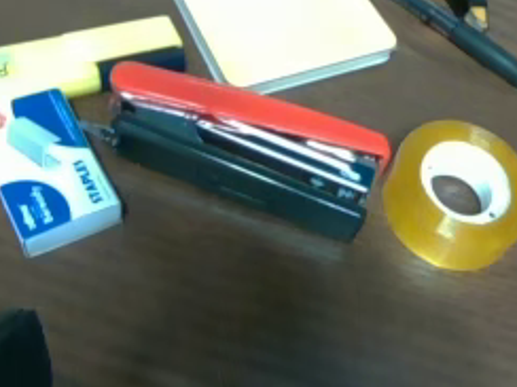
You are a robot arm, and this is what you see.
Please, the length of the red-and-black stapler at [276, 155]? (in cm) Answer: That's around 9.5 cm.
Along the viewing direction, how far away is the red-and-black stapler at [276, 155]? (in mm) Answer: Roughly 243 mm.
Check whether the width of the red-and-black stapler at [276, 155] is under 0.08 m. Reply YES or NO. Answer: YES
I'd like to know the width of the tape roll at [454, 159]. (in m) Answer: I'd estimate 0.053 m.
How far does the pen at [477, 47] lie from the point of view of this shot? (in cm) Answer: About 32.3 cm from the camera.
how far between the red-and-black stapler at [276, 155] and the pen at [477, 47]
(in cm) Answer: I get 12.5 cm.
